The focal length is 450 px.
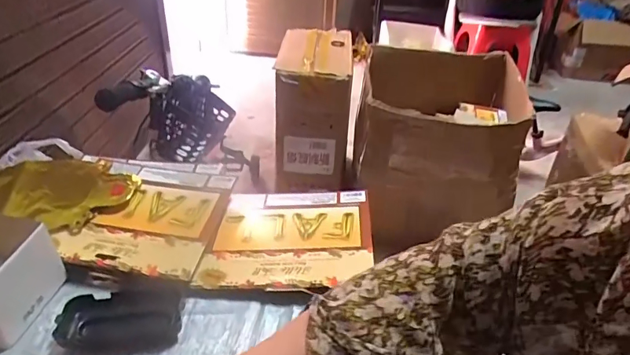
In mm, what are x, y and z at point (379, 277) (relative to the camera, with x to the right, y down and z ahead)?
(47, 73, 330)

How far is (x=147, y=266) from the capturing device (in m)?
0.476

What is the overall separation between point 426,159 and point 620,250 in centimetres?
113.6

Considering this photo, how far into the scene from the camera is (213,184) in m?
0.573

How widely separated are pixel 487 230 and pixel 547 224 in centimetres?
4.9

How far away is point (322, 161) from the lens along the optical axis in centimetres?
165.3

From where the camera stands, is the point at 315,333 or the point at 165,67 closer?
the point at 315,333

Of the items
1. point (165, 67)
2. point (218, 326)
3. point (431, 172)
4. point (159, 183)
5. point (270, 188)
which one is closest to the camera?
point (218, 326)

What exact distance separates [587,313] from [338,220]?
30.1cm

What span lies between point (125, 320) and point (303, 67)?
121.7 cm

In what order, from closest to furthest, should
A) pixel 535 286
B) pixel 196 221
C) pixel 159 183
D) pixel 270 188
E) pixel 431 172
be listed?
1. pixel 535 286
2. pixel 196 221
3. pixel 159 183
4. pixel 431 172
5. pixel 270 188

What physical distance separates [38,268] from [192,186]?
19.1 cm

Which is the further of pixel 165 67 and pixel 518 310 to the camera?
pixel 165 67

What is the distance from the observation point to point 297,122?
1.603 metres

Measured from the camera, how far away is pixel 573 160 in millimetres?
1827

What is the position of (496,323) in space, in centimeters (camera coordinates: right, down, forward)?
(12.6, 10.1, 31.1)

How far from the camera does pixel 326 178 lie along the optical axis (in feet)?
5.638

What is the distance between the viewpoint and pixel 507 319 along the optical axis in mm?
308

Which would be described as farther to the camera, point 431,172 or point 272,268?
point 431,172

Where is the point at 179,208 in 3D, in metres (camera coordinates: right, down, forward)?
(-0.162, 0.037, 0.539)

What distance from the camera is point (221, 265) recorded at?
496 millimetres

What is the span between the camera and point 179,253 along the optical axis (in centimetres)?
48.6

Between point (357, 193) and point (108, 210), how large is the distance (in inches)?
11.93
